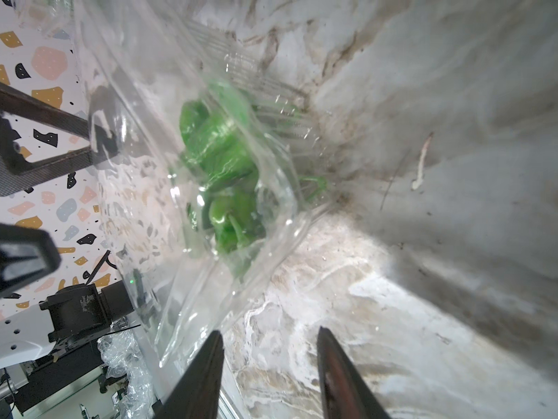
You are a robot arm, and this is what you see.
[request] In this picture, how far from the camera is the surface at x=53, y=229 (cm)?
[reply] 57.7
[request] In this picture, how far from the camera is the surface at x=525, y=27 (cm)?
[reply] 6.4
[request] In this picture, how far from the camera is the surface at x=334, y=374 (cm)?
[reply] 7.3
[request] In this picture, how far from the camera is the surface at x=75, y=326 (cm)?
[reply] 37.4
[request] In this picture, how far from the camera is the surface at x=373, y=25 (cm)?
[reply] 8.7
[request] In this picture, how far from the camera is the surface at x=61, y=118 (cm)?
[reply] 13.1
